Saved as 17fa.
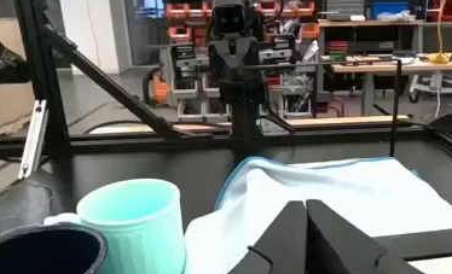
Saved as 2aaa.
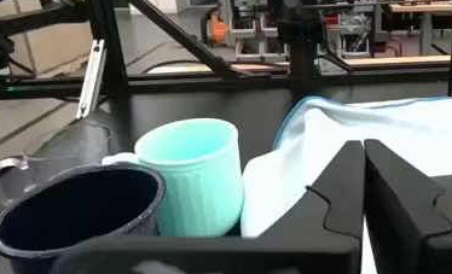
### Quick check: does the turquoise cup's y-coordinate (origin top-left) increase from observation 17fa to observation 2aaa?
no

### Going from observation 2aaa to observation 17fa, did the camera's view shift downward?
no

